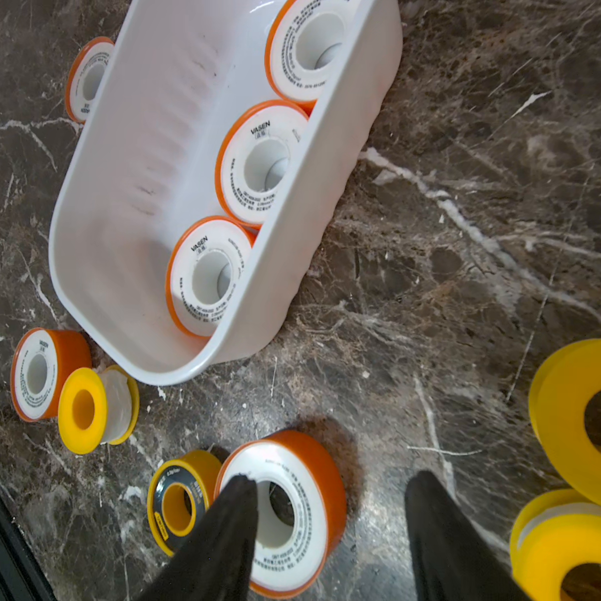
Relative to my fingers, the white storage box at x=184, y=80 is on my left.
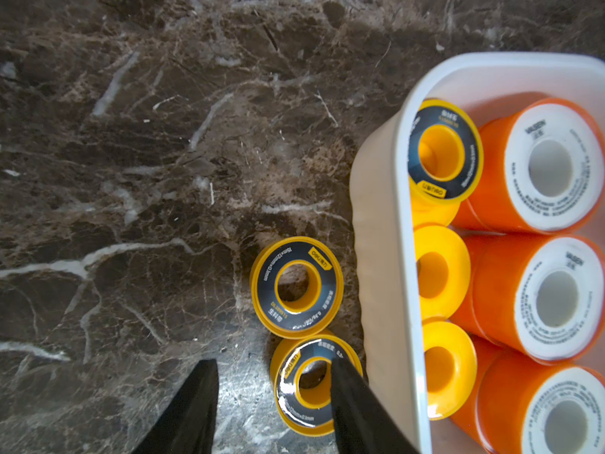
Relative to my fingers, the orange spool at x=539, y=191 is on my right.
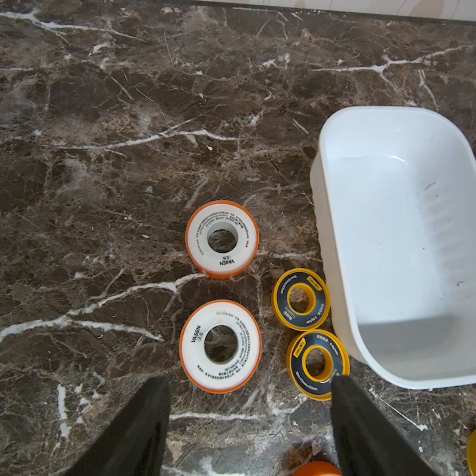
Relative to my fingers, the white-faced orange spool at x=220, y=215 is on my left.
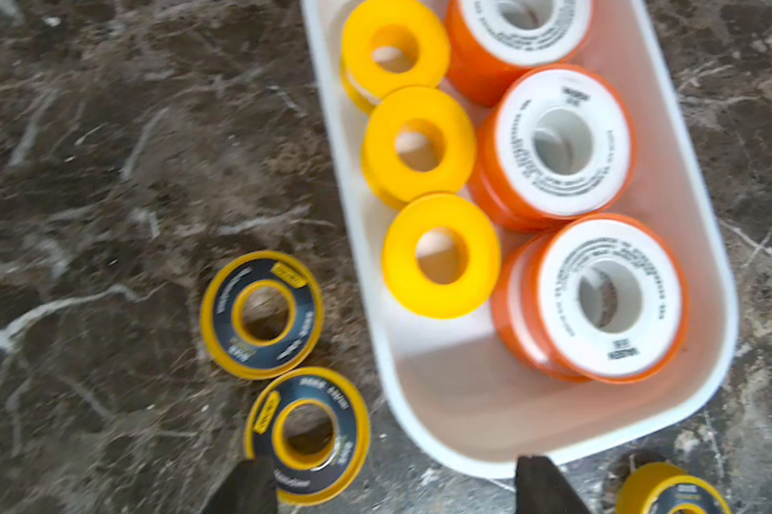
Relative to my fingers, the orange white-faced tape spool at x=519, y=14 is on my right.
